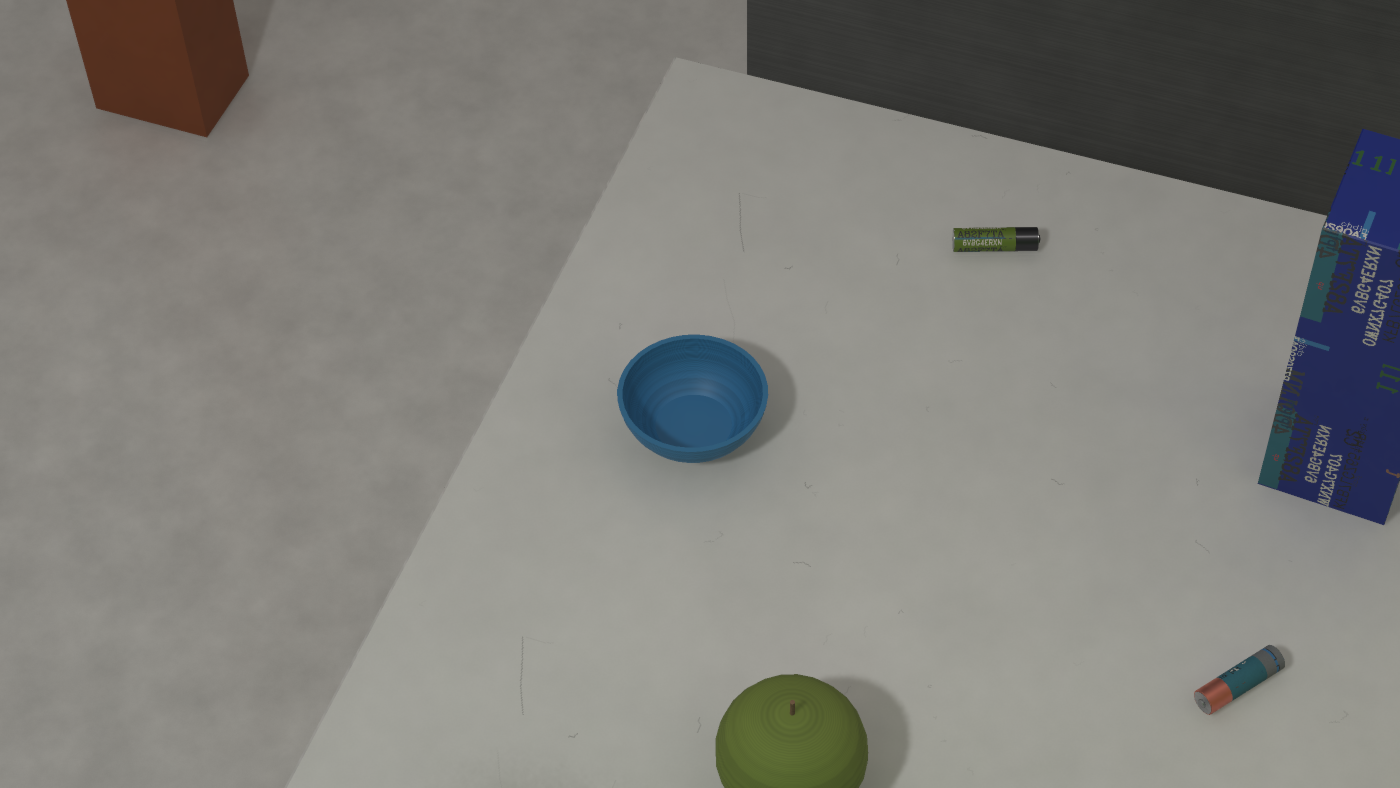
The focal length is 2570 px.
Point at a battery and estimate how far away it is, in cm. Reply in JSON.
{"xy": [995, 239], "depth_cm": 151.4}
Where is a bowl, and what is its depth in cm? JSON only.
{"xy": [692, 397], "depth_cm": 145.3}
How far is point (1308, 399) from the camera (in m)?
1.345
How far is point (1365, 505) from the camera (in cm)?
138.8
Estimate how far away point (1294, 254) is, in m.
1.519
